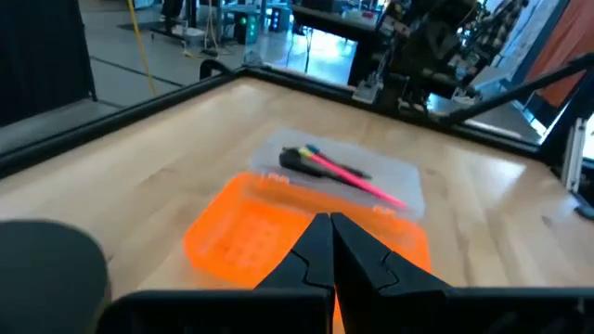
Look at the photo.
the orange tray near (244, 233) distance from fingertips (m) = 0.213
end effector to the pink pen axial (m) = 0.277
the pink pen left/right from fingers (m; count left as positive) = -0.050
